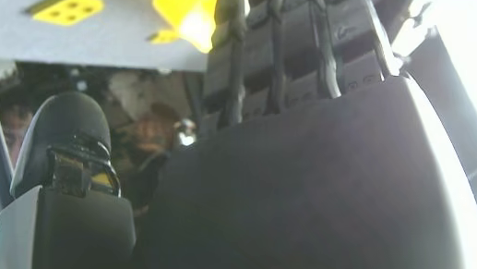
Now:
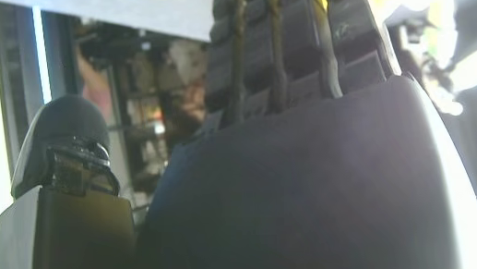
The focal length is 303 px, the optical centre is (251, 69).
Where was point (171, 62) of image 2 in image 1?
[112, 99]
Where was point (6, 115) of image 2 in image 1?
out of view
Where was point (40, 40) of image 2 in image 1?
out of view
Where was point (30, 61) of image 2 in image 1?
out of view
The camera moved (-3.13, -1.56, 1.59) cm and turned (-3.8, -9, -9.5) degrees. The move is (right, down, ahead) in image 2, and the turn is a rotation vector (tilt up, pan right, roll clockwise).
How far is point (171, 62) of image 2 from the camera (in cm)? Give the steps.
In image 1: (112, 99)
Lens distortion: small
Without the rotation = (112, 99) rotated by (3.8, 9, 9.5) degrees = (165, 60)
Shift in x = 165 − 171 = -6 px, too small to triangulate
Estimated depth ≈ 138.5 cm
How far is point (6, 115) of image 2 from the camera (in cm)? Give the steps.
In image 1: out of view, so can't triangulate
Estimated depth ≈ 37.4 cm
